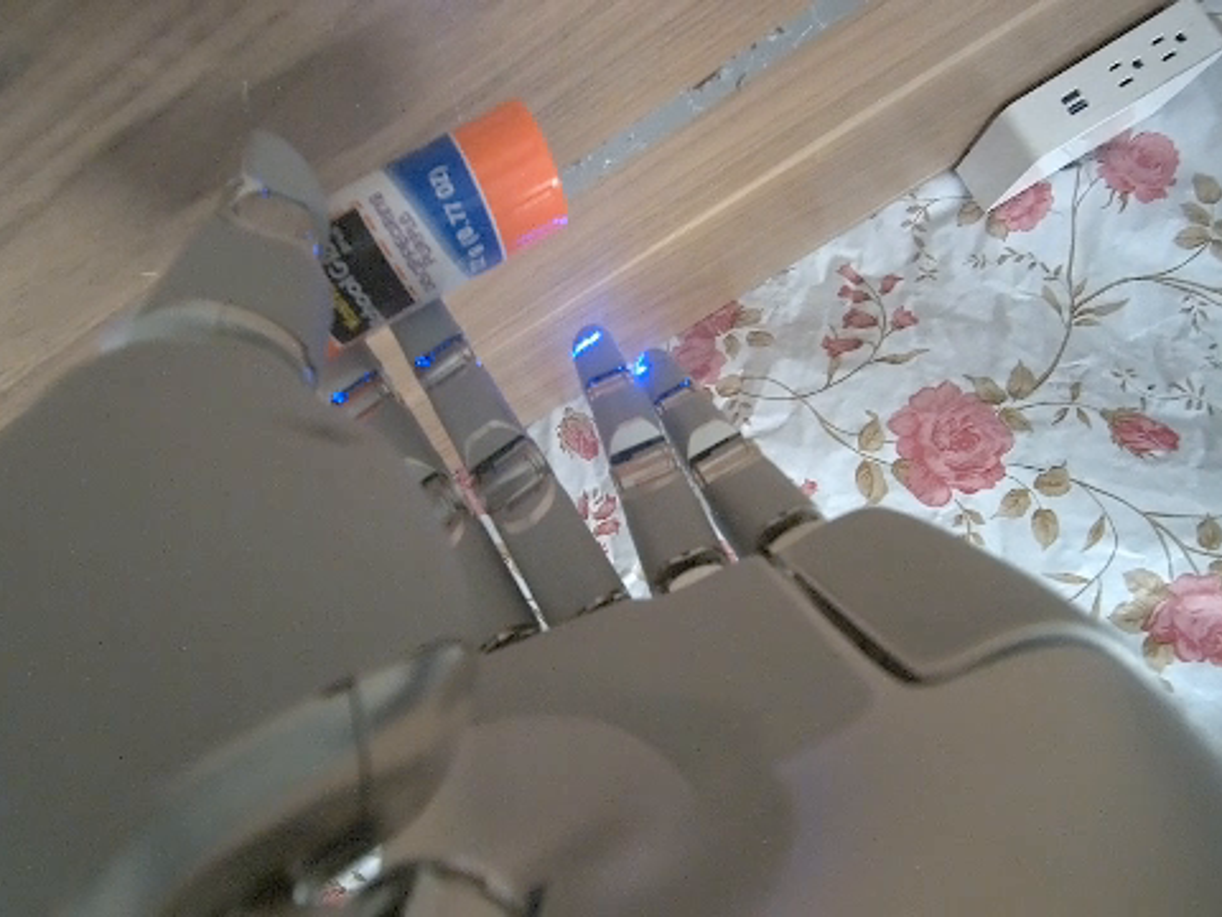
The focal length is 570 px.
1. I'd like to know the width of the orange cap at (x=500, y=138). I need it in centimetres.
1.6 cm
